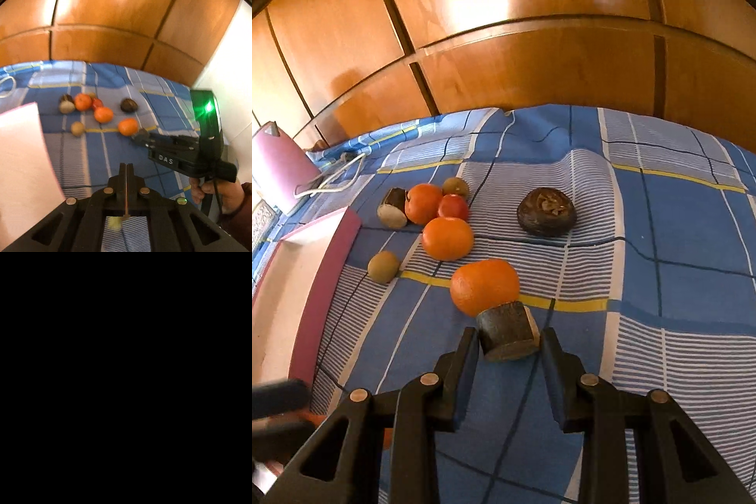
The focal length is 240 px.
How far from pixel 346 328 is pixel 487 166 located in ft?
0.706

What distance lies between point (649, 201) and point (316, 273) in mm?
303

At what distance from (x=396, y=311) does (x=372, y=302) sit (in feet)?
0.100

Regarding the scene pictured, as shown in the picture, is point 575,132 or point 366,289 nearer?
point 366,289

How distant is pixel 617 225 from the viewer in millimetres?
147

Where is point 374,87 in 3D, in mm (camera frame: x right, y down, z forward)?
(-258, -335, 340)

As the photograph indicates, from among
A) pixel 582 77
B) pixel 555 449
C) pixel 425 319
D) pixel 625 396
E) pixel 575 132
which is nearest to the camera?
pixel 625 396

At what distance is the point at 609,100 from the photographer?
0.921 feet

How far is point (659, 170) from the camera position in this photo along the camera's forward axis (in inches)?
7.56

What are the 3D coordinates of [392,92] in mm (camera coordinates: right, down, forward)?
(-214, -313, 349)

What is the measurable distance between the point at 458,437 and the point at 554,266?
124 millimetres

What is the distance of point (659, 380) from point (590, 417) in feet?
0.223

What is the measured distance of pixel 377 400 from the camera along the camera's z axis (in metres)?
0.064

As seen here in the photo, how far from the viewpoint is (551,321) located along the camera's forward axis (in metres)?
0.135

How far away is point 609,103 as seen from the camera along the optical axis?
0.285 meters

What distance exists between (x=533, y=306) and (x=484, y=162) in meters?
0.181

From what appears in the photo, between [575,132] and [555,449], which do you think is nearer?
[555,449]

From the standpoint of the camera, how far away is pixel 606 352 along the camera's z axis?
107 millimetres

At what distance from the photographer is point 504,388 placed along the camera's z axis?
11.5cm

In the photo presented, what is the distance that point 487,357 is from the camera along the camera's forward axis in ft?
0.367

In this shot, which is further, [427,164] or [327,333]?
[427,164]

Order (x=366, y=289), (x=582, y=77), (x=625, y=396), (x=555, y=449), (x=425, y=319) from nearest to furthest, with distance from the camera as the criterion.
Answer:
(x=625, y=396) → (x=555, y=449) → (x=425, y=319) → (x=366, y=289) → (x=582, y=77)

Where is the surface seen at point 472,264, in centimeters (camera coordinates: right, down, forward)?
(-1.8, 0.8, 14.0)
